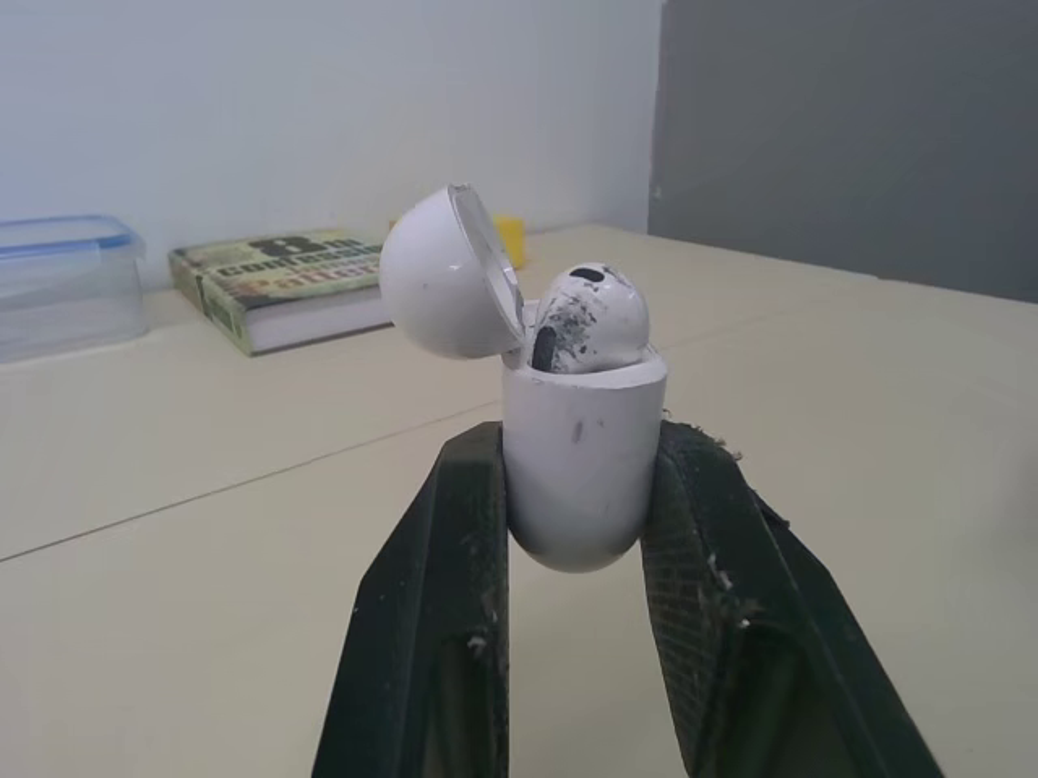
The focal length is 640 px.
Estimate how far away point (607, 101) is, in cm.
82.5
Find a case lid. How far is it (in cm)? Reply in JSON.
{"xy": [450, 273], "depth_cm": 7.1}
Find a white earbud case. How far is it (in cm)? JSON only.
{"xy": [581, 462], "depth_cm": 7.5}
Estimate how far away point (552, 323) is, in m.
0.075
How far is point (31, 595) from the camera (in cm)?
21.1
